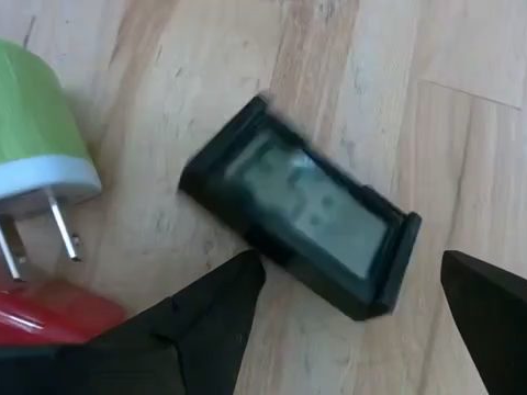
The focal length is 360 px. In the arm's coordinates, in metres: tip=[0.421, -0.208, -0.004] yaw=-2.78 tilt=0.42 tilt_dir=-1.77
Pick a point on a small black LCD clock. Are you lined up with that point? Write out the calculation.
Small black LCD clock: at (315, 218)
Where the gripper would land: (347, 263)
Error right in the picture ≈ -0.013 m
Error up in the picture ≈ 0.014 m
Picture right, in the arm's axes = (cos(yaw), sin(yaw)) = (cos(-2.78), sin(-2.78)) = (-0.935, -0.354)
Picture up, in the arm's axes = (-sin(yaw), cos(yaw)) = (0.354, -0.935)
Move = error right × picture right + error up × picture up = -0.013 × (-0.935, -0.354) + 0.014 × (0.354, -0.935) = (0.017, -0.008) m
Target = tip + move = (0.421, -0.208) + (0.017, -0.008) = (0.438, -0.216) m
Length of the move = √(0.017² + (-0.008)²) = 0.019 m
Lined up (within 0.02 m)? 0.019 < 0.02, so yes
